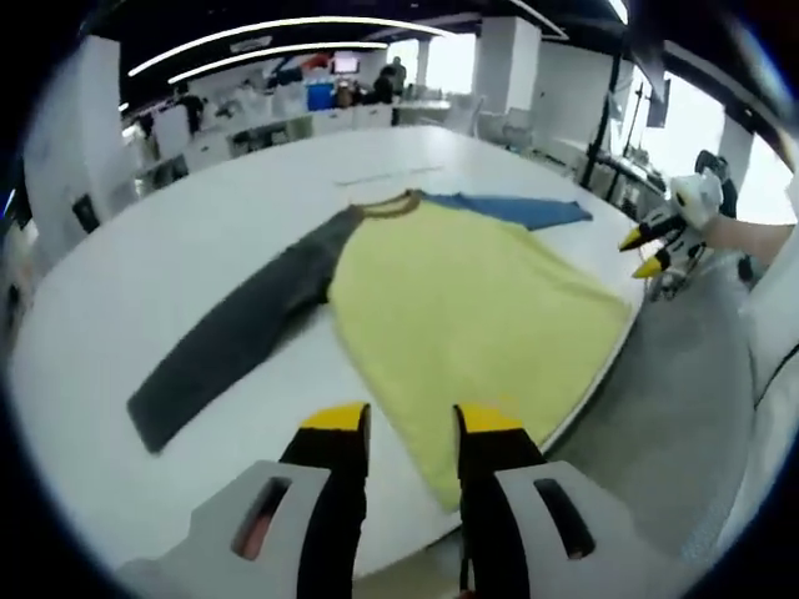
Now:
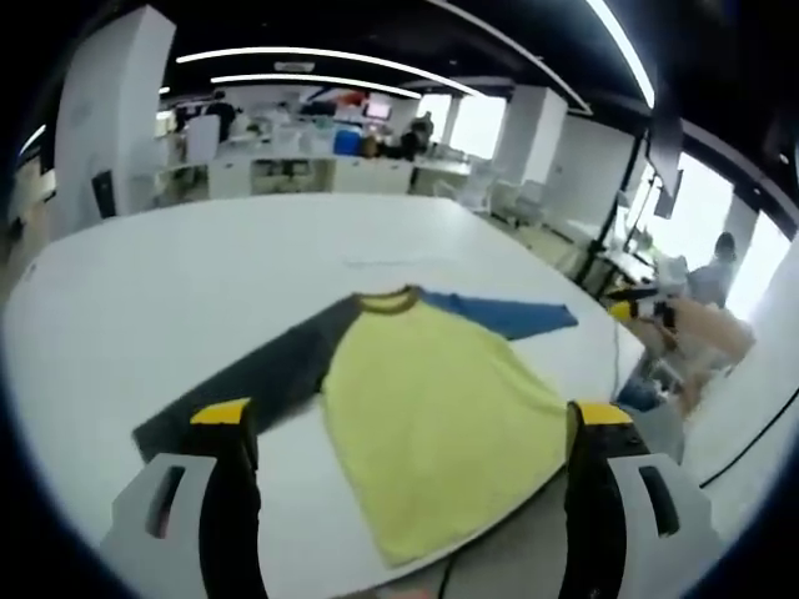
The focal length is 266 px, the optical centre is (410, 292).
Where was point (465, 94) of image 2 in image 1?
[432, 35]
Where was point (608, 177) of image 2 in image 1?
[592, 99]
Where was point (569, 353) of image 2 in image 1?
[592, 242]
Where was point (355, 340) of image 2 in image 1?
[359, 244]
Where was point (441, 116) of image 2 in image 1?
[411, 60]
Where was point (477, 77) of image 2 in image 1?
[442, 17]
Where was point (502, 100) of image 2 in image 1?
[472, 35]
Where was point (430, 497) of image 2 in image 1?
[481, 403]
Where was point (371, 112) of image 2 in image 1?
[339, 69]
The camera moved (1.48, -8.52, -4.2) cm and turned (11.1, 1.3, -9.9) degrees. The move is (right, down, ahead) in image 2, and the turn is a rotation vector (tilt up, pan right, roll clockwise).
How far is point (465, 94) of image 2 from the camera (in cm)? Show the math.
In image 1: (432, 35)
Lens distortion: too large to triangulate
Estimated depth: about 518.0 cm
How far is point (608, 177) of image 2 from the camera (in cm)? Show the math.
In image 1: (592, 99)
Lens distortion: too large to triangulate
Estimated depth: about 343.4 cm
